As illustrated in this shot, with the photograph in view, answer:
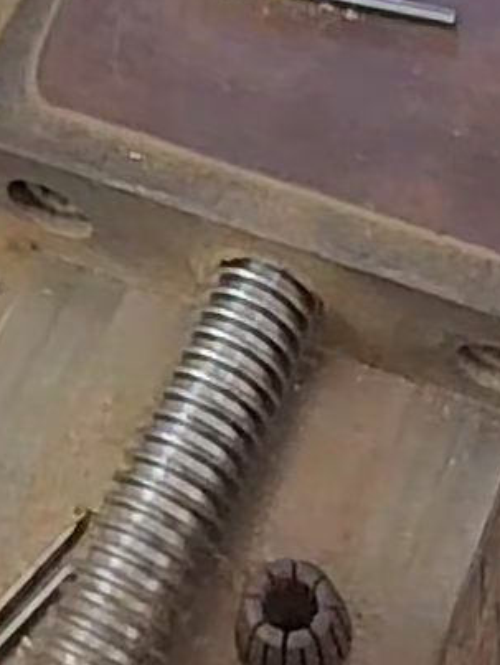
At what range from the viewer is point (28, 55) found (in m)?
0.22

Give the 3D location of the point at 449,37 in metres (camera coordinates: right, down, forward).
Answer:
(0.037, -0.054, 0.213)

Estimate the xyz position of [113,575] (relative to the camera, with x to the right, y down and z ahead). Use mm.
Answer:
(-23, 40, 189)

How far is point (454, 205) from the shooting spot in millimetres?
199

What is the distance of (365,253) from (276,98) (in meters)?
0.04

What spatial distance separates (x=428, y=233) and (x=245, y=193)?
33 millimetres

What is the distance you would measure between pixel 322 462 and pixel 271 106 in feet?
0.22

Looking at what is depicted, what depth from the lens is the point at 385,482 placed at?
21.8 cm

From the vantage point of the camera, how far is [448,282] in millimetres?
194

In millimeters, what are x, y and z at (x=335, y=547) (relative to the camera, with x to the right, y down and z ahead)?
(16, 41, 214)

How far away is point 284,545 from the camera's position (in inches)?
8.42

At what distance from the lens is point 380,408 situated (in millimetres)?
226

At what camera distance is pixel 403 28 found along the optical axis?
21.5 cm

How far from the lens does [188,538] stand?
19.3 centimetres

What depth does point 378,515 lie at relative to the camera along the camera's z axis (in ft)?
0.71
